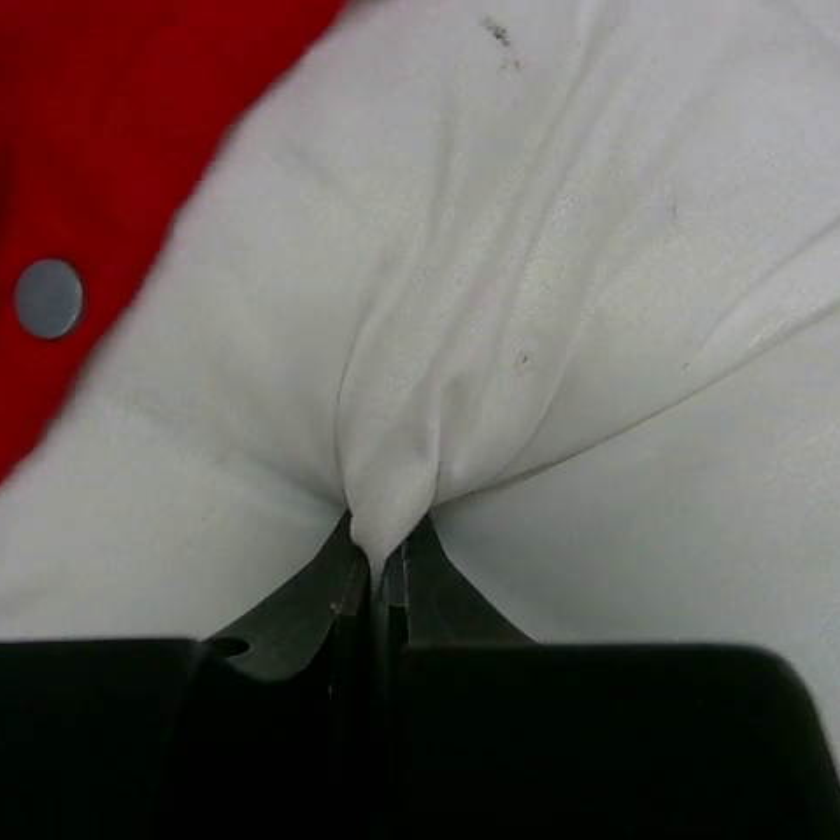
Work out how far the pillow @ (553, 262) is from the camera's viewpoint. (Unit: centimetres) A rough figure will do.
About 15 centimetres

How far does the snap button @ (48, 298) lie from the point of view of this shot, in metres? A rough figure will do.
About 0.15 metres

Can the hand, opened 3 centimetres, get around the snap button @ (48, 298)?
Yes

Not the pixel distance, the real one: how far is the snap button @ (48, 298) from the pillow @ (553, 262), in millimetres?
About 109 millimetres

